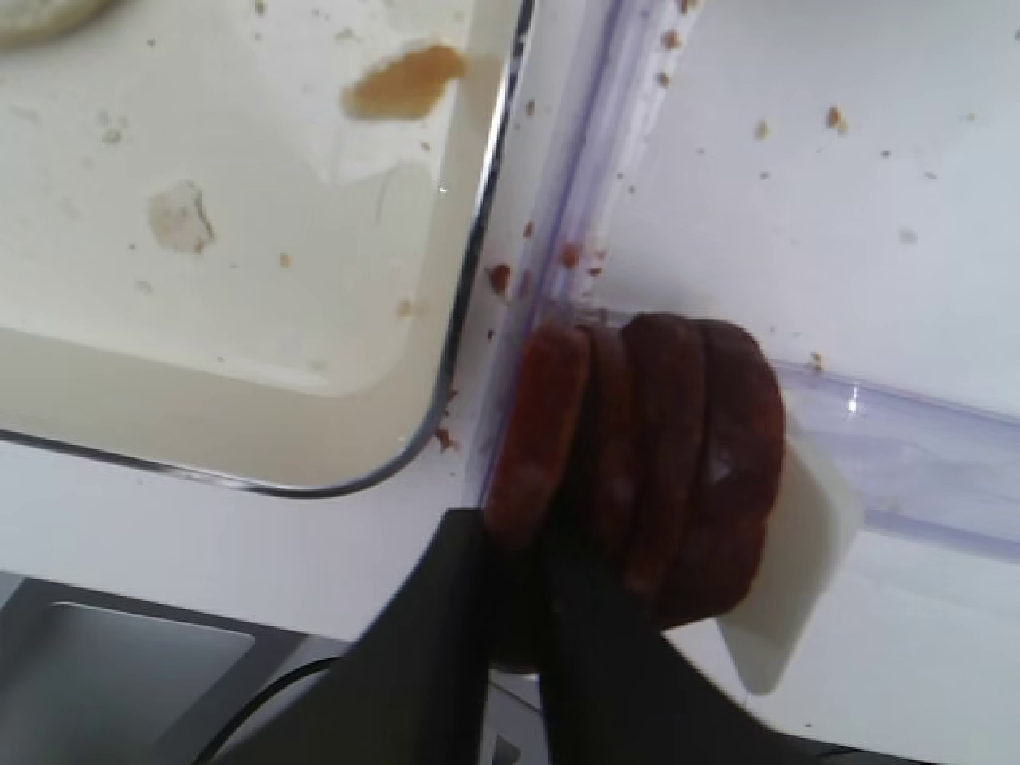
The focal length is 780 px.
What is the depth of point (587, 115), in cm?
14.8
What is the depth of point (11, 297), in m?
0.163
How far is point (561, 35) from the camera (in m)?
0.142
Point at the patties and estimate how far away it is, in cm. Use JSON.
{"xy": [541, 432], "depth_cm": 10.8}
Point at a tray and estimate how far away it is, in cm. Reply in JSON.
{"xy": [241, 432], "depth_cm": 16.0}
